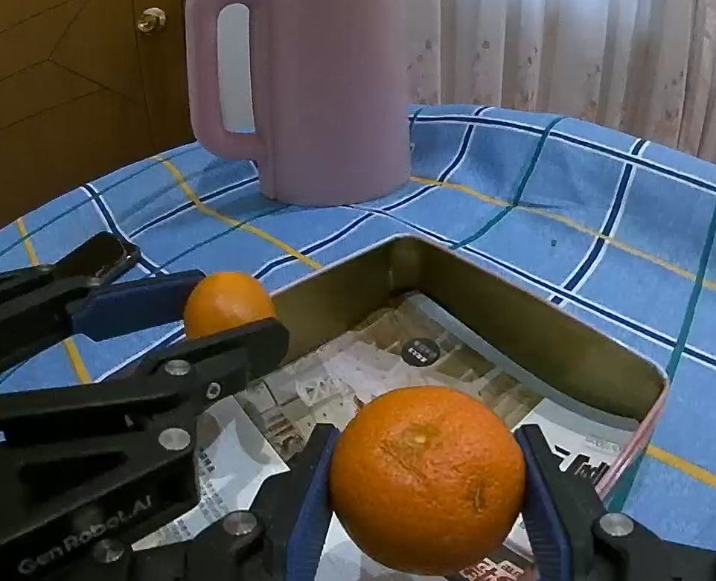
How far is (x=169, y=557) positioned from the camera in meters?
0.07

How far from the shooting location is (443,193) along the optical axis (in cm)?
36.9

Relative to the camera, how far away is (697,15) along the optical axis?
862 mm

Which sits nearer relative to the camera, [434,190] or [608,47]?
[434,190]

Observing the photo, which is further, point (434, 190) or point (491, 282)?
point (434, 190)

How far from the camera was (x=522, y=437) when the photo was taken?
100 mm

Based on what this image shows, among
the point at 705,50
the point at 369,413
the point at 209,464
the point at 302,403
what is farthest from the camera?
the point at 705,50

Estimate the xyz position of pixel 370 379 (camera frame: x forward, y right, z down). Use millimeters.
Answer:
(210, 5, 41)

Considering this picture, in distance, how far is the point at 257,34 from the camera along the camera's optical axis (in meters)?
0.31

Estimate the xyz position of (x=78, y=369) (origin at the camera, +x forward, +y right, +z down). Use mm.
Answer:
(225, -163, 42)

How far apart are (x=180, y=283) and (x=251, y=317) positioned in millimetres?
33

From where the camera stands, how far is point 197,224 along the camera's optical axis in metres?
0.36

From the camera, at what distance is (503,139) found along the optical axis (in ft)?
1.21

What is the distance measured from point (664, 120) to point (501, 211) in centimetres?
109.7

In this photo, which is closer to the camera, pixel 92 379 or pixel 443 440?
pixel 443 440

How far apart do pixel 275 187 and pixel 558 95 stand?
971 millimetres

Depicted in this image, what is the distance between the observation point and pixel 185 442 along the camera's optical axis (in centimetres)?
8.7

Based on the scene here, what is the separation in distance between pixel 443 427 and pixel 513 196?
0.29 m

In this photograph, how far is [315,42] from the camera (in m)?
0.30

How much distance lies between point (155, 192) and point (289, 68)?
0.560 feet

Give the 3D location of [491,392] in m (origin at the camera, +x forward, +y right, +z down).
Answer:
(0.195, 0.059, 0.046)

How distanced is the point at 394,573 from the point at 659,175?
0.32 m

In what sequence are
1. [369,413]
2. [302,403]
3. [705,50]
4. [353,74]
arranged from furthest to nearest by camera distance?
[705,50]
[353,74]
[302,403]
[369,413]
